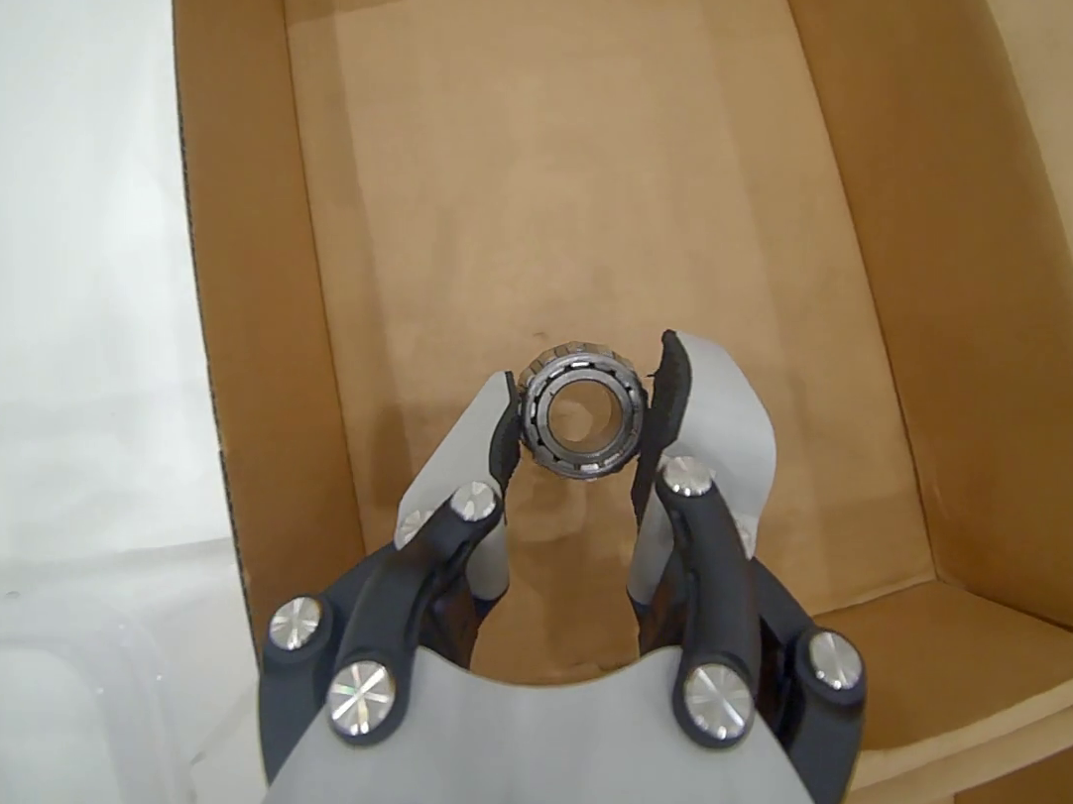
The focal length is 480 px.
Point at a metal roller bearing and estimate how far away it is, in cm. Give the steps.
Pixel: (592, 380)
Edge pixels: (582, 342), (582, 478)
Size in pixels = 478 - 342 = 136 px
Real size ~ 3.7 cm
Depth = focal length * real size / size in pixels = 480 * 3.7 / 136 = 13.1 cm
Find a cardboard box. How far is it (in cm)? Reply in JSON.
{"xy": [892, 143], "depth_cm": 14.7}
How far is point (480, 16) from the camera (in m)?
0.178
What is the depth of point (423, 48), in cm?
17.8
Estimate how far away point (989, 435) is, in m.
0.134
